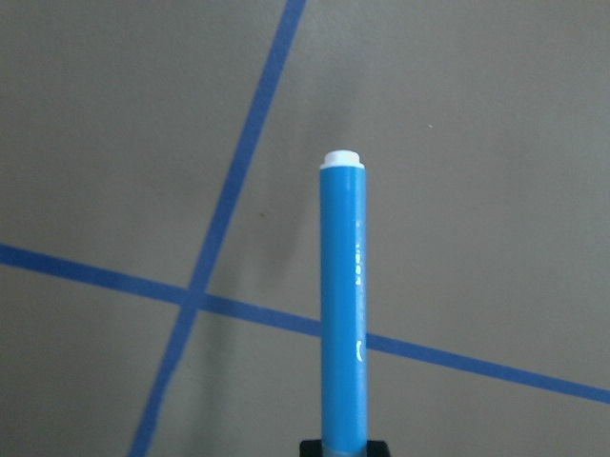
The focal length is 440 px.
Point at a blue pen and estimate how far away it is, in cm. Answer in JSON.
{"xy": [341, 170], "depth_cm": 14.9}
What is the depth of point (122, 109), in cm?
22.4
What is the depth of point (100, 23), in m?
0.216
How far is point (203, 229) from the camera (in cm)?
24.1
